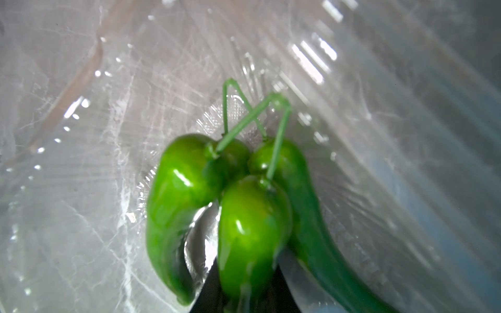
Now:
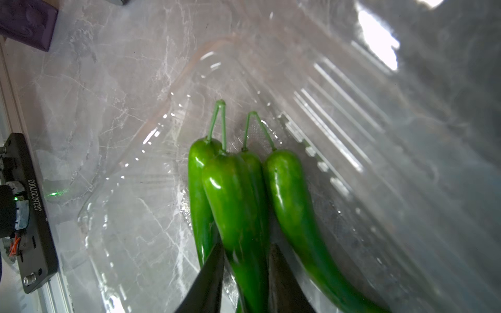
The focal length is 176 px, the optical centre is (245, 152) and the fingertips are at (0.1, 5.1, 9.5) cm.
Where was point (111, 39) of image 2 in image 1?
[24, 5]
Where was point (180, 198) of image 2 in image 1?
[125, 207]
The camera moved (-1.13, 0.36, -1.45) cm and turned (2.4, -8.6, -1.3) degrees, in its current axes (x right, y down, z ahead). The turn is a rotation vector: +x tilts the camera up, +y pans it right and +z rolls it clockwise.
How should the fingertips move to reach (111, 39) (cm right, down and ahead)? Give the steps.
Same point in image 1: (24, 5)
Lens distortion: small
With the camera's turn undone = (24, 5) rotated by (-2.4, 8.6, 1.3) degrees = (89, 33)
Disparity in x = 89 - 111 = -22 px
Pixels from centre = 89 - 245 = -156 px
Depth = (focal length × move right - pixels from centre × move ahead) / disparity = (176 × (-1.13) - (-156) × (-1.45)) / (-22) = (-198.88 - 226.2) / (-22) = -425.08 / (-22) = 19.3 cm
Right of the camera ≈ -14.7 cm
Down from the camera ≈ -11.6 cm
From the fingertips = (right, down, depth) - fingertips = (-14.7, -11.6, 19.3) - (0.1, 5.1, 9.5) = (-14.8, -16.7, 9.8) cm
Between the fingers? no
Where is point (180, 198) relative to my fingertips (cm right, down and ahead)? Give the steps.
Same point in image 1: (125, 207)
Lens distortion: small
With the camera's turn undone = (125, 207) rotated by (-2.4, 8.6, 1.3) degrees = (158, 208)
Disparity in x = 158 - 180 = -22 px
Pixels from centre = 158 - 245 = -87 px
Depth = (focal length × move right - pixels from centre × move ahead) / disparity = (176 × (-1.13) - (-87) × (-1.45)) / (-22) = (-198.88 - 126.15) / (-22) = -325.03 / (-22) = 14.8 cm
Right of the camera ≈ -5.5 cm
Down from the camera ≈ 3.6 cm
From the fingertips = (right, down, depth) - fingertips = (-5.5, 3.6, 14.8) - (0.1, 5.1, 9.5) = (-5.6, -1.5, 5.3) cm
Between the fingers? no
